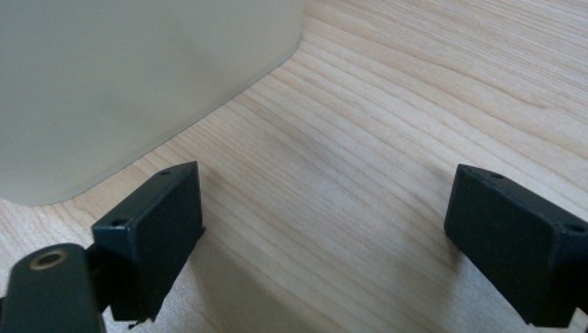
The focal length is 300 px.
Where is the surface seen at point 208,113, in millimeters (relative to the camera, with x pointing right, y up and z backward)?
(-34, 21, -121)

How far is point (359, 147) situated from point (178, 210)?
0.226 ft

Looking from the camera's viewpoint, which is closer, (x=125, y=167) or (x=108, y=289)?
(x=108, y=289)

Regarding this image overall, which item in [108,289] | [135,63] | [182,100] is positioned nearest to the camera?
[108,289]

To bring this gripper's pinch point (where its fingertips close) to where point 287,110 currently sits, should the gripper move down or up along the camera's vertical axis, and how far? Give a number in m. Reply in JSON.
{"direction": "up", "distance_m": 0.029}

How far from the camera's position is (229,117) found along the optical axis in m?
0.121

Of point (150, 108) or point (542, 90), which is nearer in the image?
point (150, 108)

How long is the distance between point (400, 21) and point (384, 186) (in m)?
0.090

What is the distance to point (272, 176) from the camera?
109mm

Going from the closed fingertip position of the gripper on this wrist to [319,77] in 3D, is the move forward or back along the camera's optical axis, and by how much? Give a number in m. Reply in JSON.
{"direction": "forward", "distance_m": 0.018}

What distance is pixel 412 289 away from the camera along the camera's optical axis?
91mm

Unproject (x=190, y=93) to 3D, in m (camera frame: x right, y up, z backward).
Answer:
(-0.037, 0.026, -0.108)

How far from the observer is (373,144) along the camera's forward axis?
11.5cm

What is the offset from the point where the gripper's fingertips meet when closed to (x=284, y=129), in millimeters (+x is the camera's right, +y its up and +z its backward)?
(-12, 21, -6)

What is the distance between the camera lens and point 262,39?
0.373 feet

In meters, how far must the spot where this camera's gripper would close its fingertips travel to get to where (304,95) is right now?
0.039

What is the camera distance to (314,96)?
0.412ft

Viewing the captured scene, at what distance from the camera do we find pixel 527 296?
0.063m

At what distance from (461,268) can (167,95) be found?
110 millimetres

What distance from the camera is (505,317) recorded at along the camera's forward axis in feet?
0.287

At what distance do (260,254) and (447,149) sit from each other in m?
0.079

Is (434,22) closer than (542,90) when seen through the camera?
No

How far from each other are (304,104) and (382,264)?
0.221 ft

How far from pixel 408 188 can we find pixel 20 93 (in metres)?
0.114

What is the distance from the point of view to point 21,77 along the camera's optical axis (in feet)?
0.225

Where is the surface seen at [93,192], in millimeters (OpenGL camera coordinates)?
(-71, -9, -107)

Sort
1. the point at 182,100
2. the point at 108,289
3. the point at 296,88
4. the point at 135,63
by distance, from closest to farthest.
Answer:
1. the point at 108,289
2. the point at 135,63
3. the point at 182,100
4. the point at 296,88
